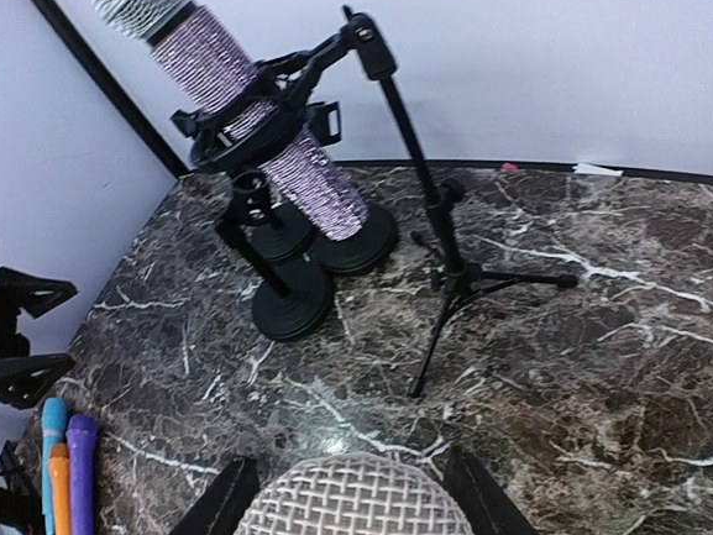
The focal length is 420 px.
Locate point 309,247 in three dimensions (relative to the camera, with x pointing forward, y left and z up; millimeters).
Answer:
(578, 64, 27)

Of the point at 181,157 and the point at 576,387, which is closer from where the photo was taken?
the point at 576,387

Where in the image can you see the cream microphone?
(354,519)

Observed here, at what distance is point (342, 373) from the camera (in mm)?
442

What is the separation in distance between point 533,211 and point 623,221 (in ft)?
0.359

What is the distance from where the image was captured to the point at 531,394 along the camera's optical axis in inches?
13.83

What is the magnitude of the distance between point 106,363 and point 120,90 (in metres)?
0.556

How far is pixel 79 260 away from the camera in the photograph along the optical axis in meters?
0.743

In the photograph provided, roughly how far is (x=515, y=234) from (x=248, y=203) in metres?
0.294

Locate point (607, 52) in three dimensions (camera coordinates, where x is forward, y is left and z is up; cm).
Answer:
(35.6, -26.8, 22.7)

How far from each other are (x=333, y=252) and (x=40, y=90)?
2.207 feet

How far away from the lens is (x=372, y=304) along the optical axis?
0.481 m

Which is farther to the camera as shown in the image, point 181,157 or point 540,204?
point 181,157

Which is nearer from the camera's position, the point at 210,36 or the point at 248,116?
the point at 210,36

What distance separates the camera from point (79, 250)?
741 mm

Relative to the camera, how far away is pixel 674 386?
0.296 meters

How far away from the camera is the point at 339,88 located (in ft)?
1.835

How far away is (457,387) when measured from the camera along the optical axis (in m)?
0.386
